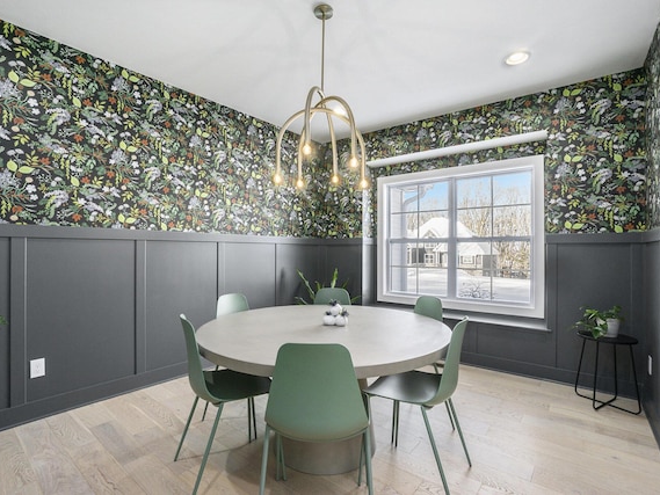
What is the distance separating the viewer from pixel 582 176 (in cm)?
307

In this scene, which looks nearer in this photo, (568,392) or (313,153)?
(568,392)

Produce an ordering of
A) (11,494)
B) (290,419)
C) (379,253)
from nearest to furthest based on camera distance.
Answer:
1. (290,419)
2. (11,494)
3. (379,253)

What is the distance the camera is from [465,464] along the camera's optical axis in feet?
6.40

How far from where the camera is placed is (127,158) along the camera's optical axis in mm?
2947

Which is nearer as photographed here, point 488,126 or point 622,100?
point 622,100

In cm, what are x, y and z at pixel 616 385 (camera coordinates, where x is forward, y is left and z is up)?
(276, -223, -108)

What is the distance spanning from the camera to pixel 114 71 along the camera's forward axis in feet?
9.39

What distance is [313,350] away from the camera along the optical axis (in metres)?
1.34

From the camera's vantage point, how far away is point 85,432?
2275mm

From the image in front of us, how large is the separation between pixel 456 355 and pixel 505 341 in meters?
2.08

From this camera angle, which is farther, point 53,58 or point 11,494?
point 53,58

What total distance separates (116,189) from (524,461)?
340 centimetres

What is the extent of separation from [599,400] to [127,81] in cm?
457

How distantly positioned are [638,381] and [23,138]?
16.0ft

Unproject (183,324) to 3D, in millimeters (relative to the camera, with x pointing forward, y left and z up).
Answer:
(1710, 705, -369)

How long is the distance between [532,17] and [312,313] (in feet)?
7.90

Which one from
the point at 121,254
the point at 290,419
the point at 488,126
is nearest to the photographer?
the point at 290,419

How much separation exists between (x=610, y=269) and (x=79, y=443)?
4.07 meters

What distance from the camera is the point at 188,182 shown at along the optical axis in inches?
133

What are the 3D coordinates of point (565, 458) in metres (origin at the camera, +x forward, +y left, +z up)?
(2.01, -1.34, -1.20)

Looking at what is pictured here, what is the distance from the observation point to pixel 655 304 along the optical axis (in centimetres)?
240

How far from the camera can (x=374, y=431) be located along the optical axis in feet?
7.34
